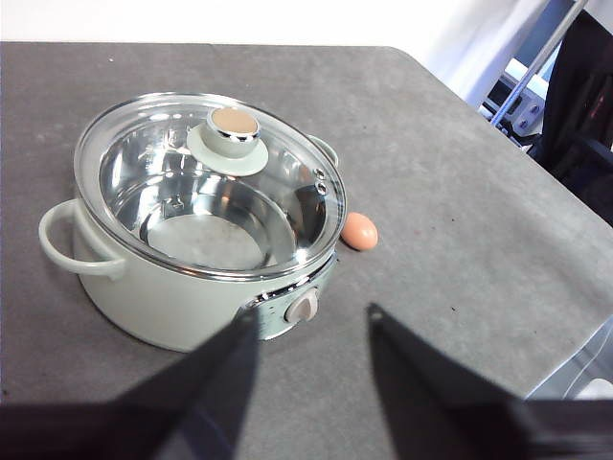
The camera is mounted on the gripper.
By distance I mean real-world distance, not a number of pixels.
As the crow flies, pixel (32,206) to pixel (441,125) is 74cm.
In camera coordinates, pixel (174,400) has a depth of 8cm.
The camera is separated from pixel (32,206) by 47cm.
The estimated depth of pixel (376,14) from the camera is 101cm.
The camera sees pixel (72,209) at a depth of 34cm.
Weighing pixel (502,26) against pixel (441,125) for camera distance, the nearer is pixel (441,125).
